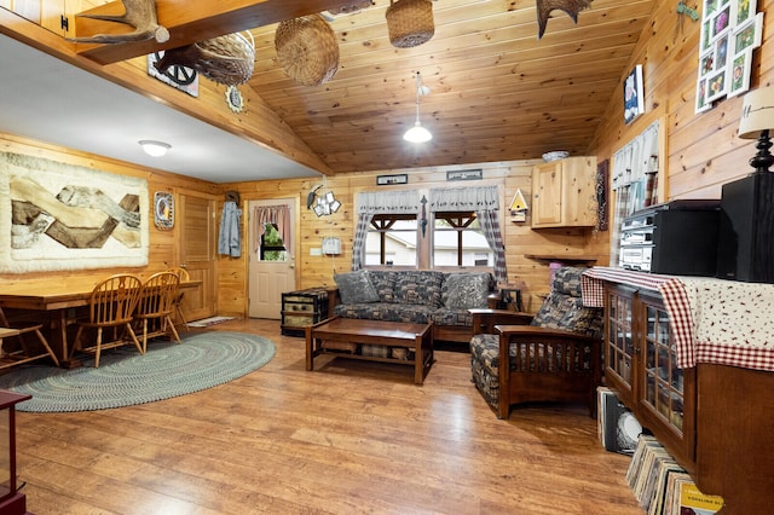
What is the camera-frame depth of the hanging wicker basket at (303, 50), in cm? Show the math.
Edge pixels: (307, 15), (307, 86)
Actual size across the line of sight ≈ 31.8 cm
Size in pixels = 86 - 15 = 71 px
Focal length ≈ 350 px
Depth = focal length × actual size / size in pixels = 350 × 31.8 / 71 = 156.8 cm
